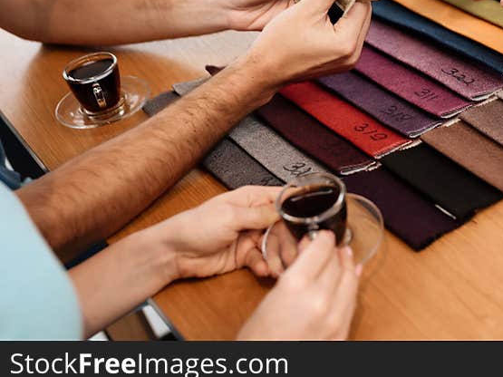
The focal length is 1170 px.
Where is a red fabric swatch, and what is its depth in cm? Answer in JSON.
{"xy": [344, 119], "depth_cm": 122.9}
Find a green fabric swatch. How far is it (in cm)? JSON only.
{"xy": [488, 13], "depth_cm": 134.4}
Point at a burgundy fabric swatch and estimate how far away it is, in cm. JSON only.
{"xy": [435, 62], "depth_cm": 128.1}
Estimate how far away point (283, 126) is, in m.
1.236
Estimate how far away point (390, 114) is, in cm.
122.1
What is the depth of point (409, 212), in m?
1.114
